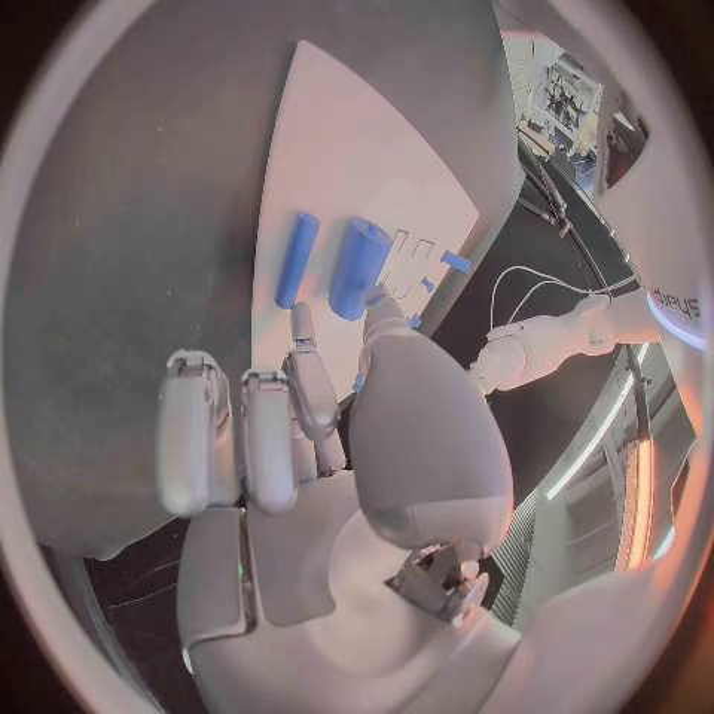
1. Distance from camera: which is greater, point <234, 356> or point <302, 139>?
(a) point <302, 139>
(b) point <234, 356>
(b) point <234, 356>
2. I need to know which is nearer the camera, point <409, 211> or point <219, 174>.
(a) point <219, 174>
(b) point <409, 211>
(a) point <219, 174>
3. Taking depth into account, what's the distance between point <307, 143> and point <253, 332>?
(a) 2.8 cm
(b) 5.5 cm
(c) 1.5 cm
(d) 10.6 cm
(d) 10.6 cm
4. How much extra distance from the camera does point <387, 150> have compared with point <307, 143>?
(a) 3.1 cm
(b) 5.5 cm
(a) 3.1 cm
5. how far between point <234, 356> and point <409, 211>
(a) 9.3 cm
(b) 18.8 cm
(b) 18.8 cm
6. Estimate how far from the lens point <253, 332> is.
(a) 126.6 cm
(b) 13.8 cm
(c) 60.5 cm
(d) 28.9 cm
(b) 13.8 cm
